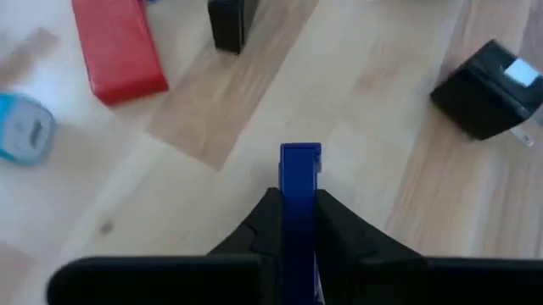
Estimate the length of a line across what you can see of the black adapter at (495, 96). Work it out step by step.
Physical span ≈ 3.9 cm
Opposite edges: (462, 64), (521, 122)
Span in the image = sqrt((521 - 462)^2 + (122 - 64)^2) = 83 px
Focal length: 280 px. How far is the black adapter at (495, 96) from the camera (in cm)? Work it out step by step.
Depth = focal length * physical span / span in the image = 280 * 3.9 / 83 = 13.2 cm
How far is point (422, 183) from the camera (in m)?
0.147
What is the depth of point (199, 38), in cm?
16.5
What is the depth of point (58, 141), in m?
0.141
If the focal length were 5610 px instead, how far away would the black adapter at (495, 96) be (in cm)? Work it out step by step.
Depth = focal length * physical span / span in the image = 5610 * 3.9 / 83 = 263.6 cm
